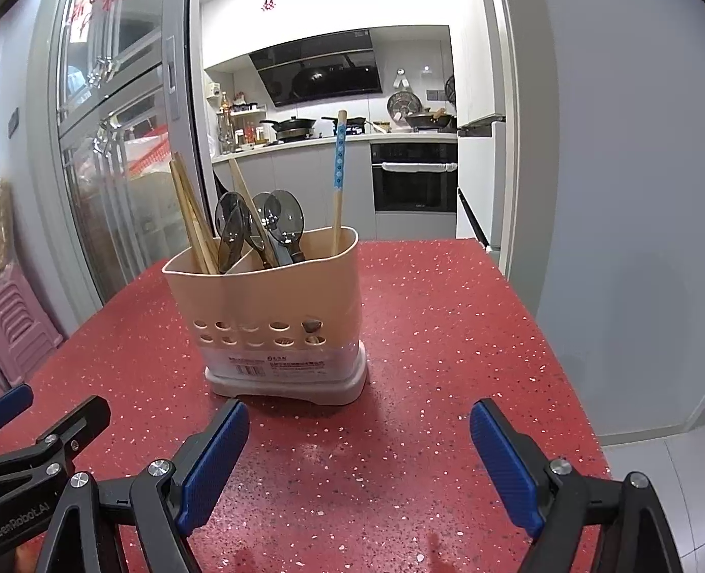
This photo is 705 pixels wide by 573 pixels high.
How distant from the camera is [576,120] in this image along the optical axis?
0.34m

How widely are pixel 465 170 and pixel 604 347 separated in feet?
2.65

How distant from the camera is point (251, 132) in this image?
2.27 metres

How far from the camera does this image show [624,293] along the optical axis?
42.4 cm

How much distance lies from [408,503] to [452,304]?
26.5cm

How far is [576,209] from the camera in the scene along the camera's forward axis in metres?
0.40

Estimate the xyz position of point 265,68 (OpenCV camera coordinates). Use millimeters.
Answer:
(-661, -1690, 1922)

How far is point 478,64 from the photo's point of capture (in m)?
0.56

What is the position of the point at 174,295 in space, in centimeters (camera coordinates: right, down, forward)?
(-14.4, 0.4, 22.6)

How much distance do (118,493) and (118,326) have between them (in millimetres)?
484

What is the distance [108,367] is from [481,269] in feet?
1.87

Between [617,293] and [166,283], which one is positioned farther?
[166,283]

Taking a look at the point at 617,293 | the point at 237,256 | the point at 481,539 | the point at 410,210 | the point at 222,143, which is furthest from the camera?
the point at 222,143

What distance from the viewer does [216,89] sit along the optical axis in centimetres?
198.5

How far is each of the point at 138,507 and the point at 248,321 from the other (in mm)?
180

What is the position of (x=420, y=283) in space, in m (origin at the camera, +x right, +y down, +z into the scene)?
(0.097, -0.006, 0.444)

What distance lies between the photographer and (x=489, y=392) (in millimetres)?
246

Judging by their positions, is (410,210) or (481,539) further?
(410,210)

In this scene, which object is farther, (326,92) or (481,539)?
(326,92)

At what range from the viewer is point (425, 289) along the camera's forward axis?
0.42 meters

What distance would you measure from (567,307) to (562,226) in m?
0.15

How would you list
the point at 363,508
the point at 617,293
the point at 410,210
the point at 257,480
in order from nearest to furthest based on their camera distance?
the point at 363,508 < the point at 257,480 < the point at 617,293 < the point at 410,210

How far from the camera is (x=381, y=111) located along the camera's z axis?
208.9 cm
